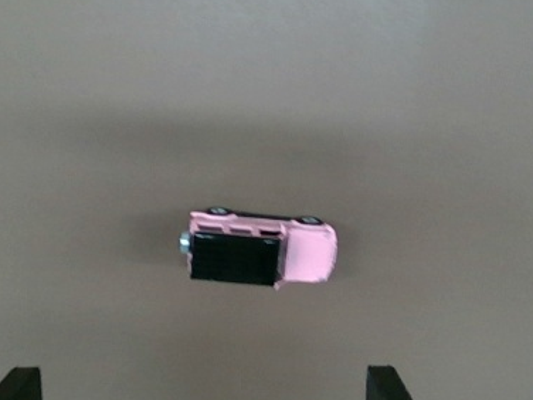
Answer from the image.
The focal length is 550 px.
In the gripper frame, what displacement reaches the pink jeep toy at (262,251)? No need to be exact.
right 3 centimetres / down 3 centimetres / forward 27 centimetres
